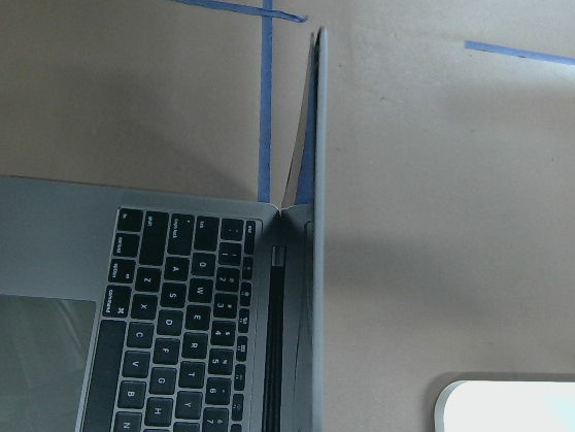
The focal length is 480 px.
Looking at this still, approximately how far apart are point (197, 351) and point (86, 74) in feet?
0.773

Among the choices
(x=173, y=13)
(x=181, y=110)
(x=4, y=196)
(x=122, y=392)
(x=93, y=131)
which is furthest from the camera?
(x=173, y=13)

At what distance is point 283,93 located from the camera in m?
0.424

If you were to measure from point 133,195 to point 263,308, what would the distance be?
130 millimetres

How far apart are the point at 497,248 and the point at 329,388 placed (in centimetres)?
19.8

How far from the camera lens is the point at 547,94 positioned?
0.500 m

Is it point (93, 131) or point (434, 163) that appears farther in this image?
point (434, 163)

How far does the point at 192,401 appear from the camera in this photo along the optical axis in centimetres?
32.5

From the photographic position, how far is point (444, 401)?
0.372 meters

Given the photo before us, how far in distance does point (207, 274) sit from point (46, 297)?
0.360 ft

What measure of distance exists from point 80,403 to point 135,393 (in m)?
0.034

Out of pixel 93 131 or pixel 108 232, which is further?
pixel 93 131

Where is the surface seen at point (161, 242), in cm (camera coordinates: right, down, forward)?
(-9.3, 2.0, 35.4)

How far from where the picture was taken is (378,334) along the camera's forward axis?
37.8 cm

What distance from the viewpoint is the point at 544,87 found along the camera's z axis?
0.502 metres

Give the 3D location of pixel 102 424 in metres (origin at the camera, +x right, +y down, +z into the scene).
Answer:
(-0.120, 0.135, 0.309)

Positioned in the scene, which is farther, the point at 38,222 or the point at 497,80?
the point at 497,80

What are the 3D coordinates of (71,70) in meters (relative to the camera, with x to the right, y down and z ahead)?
(-0.173, -0.117, 0.381)

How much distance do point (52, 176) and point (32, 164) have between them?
0.017 metres

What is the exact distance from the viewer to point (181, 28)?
1.372 feet

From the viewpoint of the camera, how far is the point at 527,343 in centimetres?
40.8

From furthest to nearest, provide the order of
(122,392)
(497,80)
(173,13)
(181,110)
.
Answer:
1. (497,80)
2. (173,13)
3. (181,110)
4. (122,392)

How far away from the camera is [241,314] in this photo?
1.153 feet
